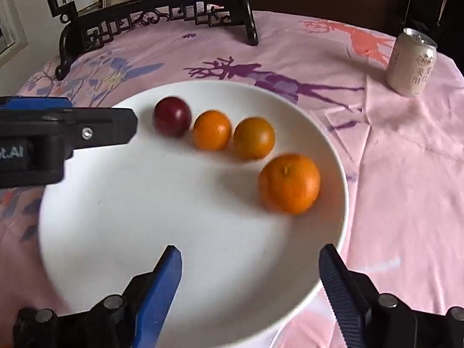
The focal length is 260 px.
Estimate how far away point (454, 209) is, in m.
0.203
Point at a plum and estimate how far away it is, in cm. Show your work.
Position in the image: (172, 116)
Edges: (169, 137), (175, 96)
Apparent size = sqrt((175 - 169)^2 + (137 - 96)^2) = 41 px
Physical size ≈ 4.0 cm
Depth = focal length * physical size / apparent size = 260 * 4.0 / 41 = 25.4 cm
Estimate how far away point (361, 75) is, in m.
0.341
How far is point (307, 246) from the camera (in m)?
0.178
